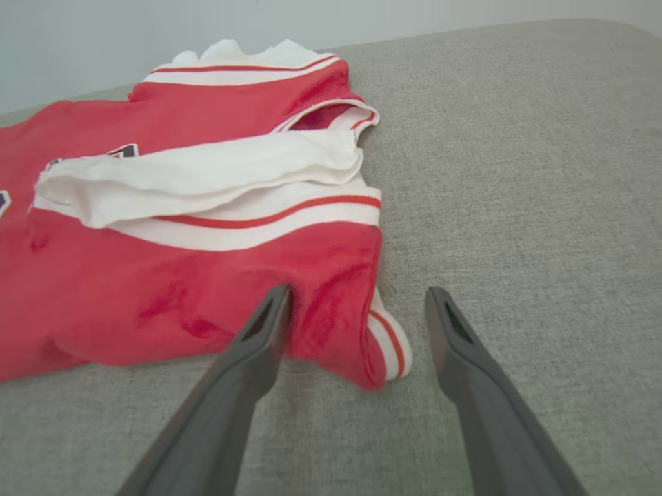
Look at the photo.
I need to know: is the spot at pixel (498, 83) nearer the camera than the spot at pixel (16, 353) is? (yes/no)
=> No
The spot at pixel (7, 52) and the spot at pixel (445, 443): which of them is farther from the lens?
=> The spot at pixel (7, 52)
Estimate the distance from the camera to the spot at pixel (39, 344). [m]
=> 0.125 meters
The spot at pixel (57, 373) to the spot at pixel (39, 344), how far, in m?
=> 0.021 meters
